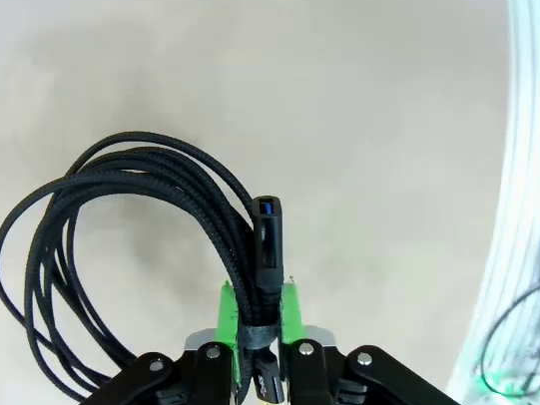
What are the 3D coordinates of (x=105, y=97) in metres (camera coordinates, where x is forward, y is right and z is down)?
(0.195, -0.098, -0.064)

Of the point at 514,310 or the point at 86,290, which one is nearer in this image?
the point at 86,290

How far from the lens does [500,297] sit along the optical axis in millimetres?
433

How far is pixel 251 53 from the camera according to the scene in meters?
0.19

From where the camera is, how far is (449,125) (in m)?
0.21

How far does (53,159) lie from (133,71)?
3.04 inches

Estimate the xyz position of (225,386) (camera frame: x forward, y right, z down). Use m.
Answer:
(0.086, -0.012, 0.048)

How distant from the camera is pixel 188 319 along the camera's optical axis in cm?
24.0

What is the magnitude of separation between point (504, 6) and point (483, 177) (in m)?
0.13

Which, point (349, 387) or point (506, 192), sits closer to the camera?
point (349, 387)

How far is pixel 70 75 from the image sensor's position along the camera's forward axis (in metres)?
0.19

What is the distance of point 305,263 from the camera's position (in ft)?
0.77

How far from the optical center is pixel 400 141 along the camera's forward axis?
0.21 m

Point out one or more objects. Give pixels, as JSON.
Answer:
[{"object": "coiled black cable", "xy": [112, 229]}]

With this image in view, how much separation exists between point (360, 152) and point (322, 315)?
4.59 inches

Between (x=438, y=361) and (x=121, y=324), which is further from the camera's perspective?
(x=438, y=361)

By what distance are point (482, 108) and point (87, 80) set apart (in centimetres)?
25.4

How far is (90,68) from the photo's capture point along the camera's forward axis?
0.619 feet
